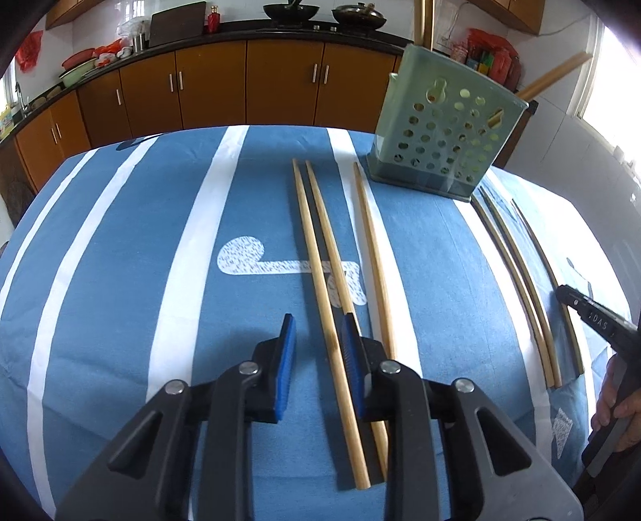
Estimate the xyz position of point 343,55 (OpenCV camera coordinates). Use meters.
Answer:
(0.116, -0.998, 0.876)

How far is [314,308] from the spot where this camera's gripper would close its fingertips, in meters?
0.015

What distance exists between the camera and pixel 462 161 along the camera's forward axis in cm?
20.3

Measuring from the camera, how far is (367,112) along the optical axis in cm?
115.2

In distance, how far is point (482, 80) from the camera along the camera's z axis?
127 mm

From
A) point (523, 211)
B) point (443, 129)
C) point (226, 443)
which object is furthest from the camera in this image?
point (523, 211)

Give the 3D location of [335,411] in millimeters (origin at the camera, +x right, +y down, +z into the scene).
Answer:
(8, 76, 109)

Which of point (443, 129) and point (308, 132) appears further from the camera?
point (308, 132)

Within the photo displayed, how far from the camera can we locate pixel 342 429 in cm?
10.3

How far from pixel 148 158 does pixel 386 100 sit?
0.269 metres

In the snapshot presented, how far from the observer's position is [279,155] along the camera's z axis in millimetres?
237

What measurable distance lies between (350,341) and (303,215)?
11.3cm

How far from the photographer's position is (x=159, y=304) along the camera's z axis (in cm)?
12.8

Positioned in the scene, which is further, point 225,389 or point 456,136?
point 456,136

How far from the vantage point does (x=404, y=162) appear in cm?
21.3

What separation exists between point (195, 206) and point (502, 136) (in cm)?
29.1

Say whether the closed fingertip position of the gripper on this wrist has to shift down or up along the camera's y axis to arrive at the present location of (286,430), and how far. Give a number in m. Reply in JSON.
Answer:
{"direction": "down", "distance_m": 0.048}

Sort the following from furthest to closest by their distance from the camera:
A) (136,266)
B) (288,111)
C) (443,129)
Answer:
1. (288,111)
2. (443,129)
3. (136,266)

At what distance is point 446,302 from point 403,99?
162 millimetres

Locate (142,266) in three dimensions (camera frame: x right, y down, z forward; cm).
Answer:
(-12.5, 0.4, 14.0)

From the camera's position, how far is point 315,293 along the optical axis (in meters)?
0.149

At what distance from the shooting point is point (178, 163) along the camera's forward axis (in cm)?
21.5

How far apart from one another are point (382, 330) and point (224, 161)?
21.2cm

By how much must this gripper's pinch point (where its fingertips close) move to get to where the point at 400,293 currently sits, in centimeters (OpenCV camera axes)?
(5.4, -1.4, 2.7)

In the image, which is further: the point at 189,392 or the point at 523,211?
the point at 523,211

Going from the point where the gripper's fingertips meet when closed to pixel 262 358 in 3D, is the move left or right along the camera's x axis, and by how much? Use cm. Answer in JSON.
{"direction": "left", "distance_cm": 2.1}

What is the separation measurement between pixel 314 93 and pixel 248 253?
1226mm
